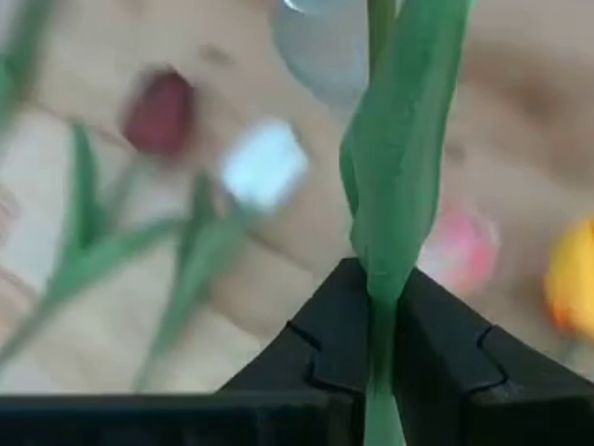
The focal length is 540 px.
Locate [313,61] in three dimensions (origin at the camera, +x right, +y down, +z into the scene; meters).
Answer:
(0.009, -0.085, 0.278)

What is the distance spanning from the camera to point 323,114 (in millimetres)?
276

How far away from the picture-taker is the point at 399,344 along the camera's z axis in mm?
87

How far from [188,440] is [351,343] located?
0.123ft

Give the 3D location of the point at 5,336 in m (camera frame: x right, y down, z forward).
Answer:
(-0.176, 0.068, 0.339)

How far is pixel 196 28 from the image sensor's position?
0.313 m

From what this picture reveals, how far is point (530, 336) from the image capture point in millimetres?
230

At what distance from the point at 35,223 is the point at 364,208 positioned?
300 mm

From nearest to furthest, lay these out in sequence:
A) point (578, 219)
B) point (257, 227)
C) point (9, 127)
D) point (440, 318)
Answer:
point (440, 318)
point (578, 219)
point (257, 227)
point (9, 127)

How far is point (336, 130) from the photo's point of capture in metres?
0.272

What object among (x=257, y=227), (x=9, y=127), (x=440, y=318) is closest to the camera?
(x=440, y=318)

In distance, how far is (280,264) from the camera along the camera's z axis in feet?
0.908

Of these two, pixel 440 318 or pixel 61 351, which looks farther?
pixel 61 351

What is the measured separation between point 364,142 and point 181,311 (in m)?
0.222

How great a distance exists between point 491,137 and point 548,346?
0.097 m

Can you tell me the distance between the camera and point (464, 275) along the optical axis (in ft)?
0.750

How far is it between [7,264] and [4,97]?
111 mm

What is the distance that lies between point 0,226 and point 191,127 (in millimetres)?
151

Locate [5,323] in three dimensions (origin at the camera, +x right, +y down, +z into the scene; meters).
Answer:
(-0.177, 0.061, 0.341)

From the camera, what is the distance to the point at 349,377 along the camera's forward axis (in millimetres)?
62

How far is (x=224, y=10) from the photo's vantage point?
12.12 inches

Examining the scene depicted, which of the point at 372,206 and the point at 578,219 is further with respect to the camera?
the point at 578,219

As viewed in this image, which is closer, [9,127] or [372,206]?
[372,206]
